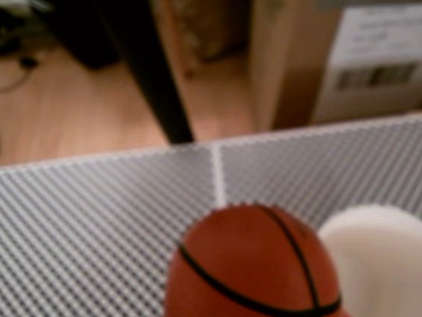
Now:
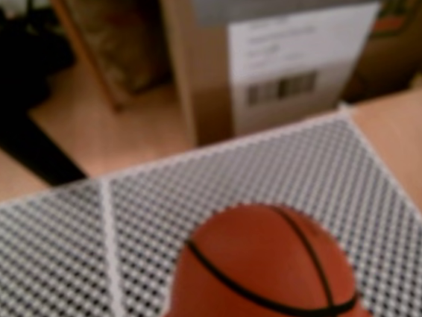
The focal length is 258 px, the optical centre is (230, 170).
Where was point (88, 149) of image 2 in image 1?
hidden
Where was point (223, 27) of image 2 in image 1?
[338, 9]
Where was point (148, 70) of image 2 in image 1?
[223, 39]
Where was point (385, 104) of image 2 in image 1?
out of view
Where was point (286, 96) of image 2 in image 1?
[378, 85]
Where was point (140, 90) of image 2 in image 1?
[211, 59]
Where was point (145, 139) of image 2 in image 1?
[210, 107]
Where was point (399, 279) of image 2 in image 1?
out of view
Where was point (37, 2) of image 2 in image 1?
out of view
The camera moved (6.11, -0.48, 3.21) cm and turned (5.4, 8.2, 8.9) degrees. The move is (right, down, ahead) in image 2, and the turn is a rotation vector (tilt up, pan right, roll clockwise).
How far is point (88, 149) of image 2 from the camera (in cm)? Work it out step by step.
In image 1: hidden, so can't triangulate
Depth ≈ 86.7 cm
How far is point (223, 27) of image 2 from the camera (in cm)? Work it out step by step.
In image 1: (338, 9)
Lens distortion: small
Corrected for the turn = (338, 9) rotated by (-5.4, -8.2, -8.9) degrees = (271, 36)
Shift in x = 271 - 223 = 48 px
Pixels from centre = 271 - 230 = 41 px
Depth = (focal length * move right - pixels from centre * move ahead) / shift = (258 * 6.11 - 41 * 3.21) / 48 = (1576.38 - 131.61) / 48 = 1444.77 / 48 = 30.1 cm
